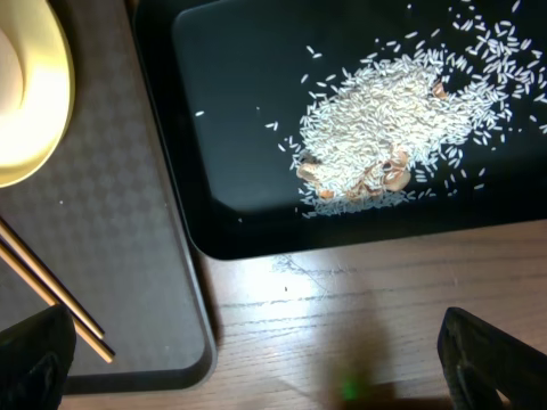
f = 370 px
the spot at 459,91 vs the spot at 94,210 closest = the spot at 459,91
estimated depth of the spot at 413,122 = 10.2 inches
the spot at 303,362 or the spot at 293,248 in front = the spot at 293,248
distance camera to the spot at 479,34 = 9.5 inches
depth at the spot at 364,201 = 11.1 inches
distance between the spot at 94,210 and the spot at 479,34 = 12.3 inches
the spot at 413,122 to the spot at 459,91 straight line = 1.4 inches
